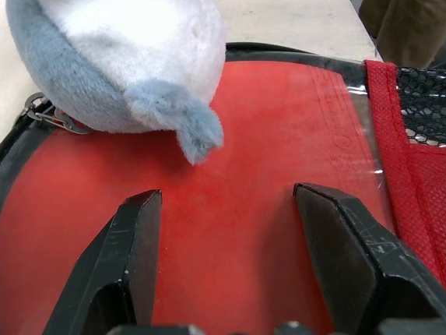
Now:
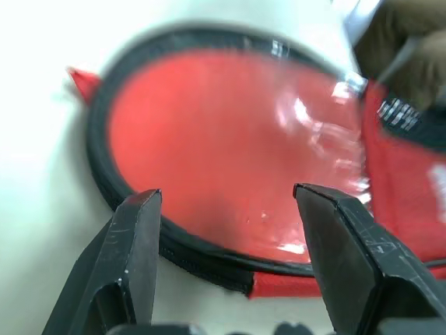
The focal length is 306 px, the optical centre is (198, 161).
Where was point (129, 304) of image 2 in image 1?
on the gripper
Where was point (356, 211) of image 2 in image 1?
on the gripper
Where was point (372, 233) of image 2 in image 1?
on the gripper
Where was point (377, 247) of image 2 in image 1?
on the gripper
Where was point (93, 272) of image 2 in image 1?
on the gripper
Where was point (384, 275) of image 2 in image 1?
on the gripper
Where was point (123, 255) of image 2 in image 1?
on the gripper
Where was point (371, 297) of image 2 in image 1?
on the gripper
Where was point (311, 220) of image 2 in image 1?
on the gripper
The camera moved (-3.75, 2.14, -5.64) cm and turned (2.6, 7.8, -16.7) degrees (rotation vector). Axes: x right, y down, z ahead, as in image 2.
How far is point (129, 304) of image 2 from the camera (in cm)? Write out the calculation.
Match in image 1: it moves with the camera, so can't triangulate
Depth ≈ 6.2 cm
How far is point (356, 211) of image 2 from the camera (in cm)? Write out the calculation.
Match in image 1: it moves with the camera, so can't triangulate
Depth ≈ 7.5 cm
